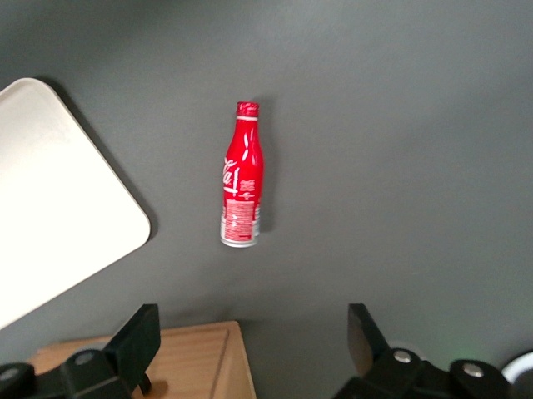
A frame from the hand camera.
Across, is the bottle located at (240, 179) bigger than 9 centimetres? no
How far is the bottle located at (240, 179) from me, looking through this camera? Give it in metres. 0.399 metres from the camera.
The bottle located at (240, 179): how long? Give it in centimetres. Somewhere around 18.6 centimetres.
